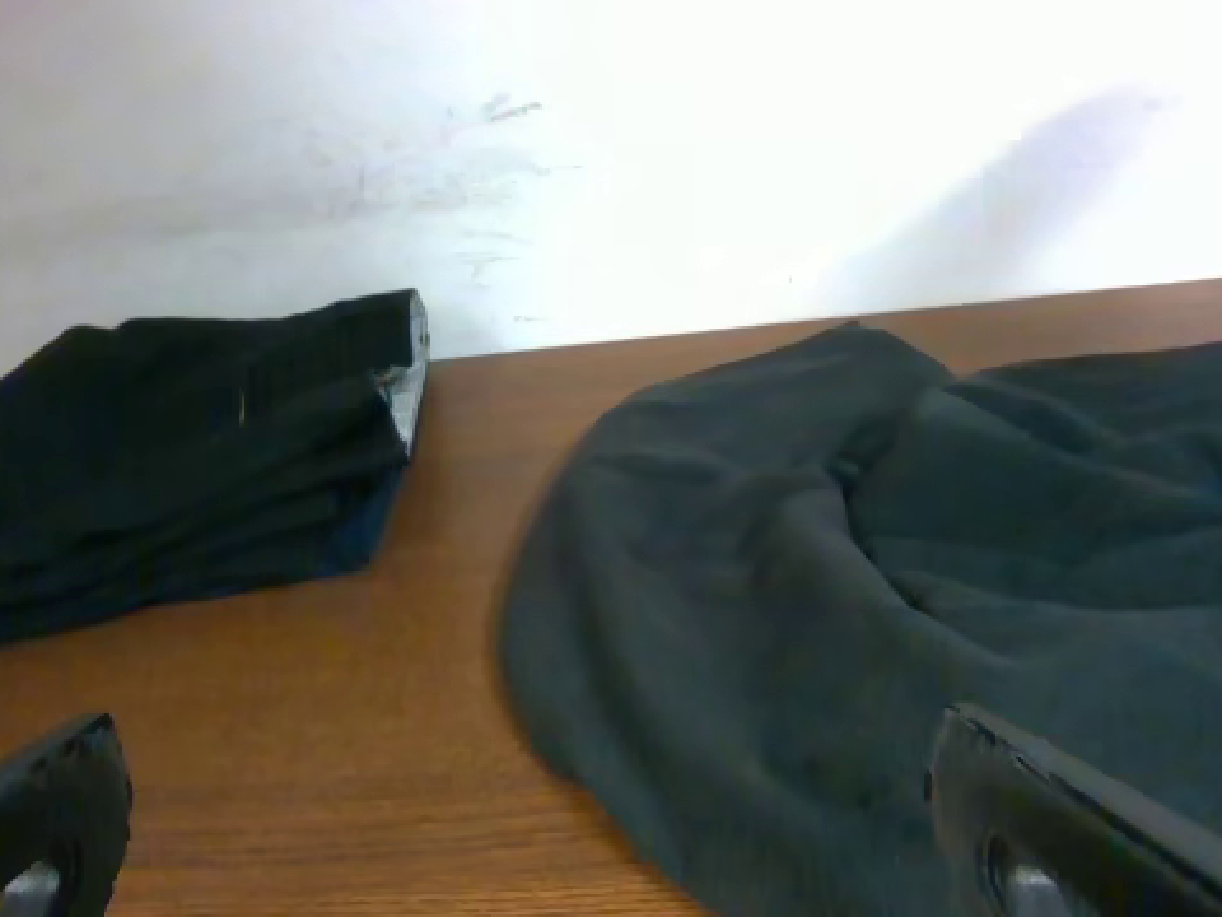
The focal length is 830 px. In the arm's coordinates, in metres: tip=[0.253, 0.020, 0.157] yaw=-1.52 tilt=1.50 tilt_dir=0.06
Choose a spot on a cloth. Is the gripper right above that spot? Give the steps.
Cloth: at (166, 469)
Spot straight below the gripper: below the picture
Offset right in the picture ≈ -0.200 m
Offset up in the picture ≈ 0.292 m
Picture right, in the arm's axes = (cos(yaw), sin(yaw)) = (cos(-1.52), sin(-1.52)) = (0.051, -0.999)
Picture up, in the arm's axes = (-sin(yaw), cos(yaw)) = (0.999, 0.051)
Move = offset right * picture right + offset up * picture up = -0.200 * (0.051, -0.999) + 0.292 * (0.999, 0.051) = (0.282, 0.215) m
New position = tip + move = (0.253, 0.020) + (0.282, 0.215) = (0.535, 0.235) m
Length of the move = sqrt(0.282^2 + 0.215^2) = 0.355 m
Lined up (within 0.02 m)? 0.355 >= 0.02, so no
